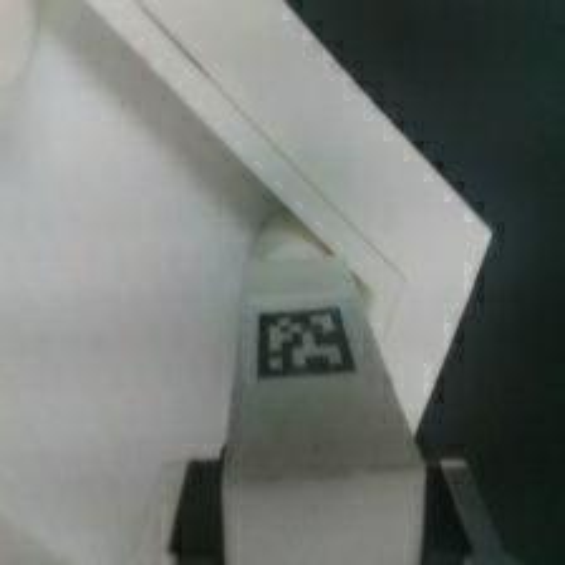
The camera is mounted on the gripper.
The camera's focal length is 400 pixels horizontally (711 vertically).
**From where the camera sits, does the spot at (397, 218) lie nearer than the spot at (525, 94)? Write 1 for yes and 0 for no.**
1

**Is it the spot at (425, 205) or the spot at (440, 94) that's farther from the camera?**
The spot at (440, 94).

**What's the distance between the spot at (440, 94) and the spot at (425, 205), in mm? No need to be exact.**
Approximately 36 millimetres.

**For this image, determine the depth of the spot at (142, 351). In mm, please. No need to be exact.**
Approximately 153 millimetres.

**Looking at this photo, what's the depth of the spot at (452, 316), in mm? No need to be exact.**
Approximately 128 millimetres.

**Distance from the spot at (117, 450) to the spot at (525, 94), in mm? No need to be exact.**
Approximately 173 millimetres.

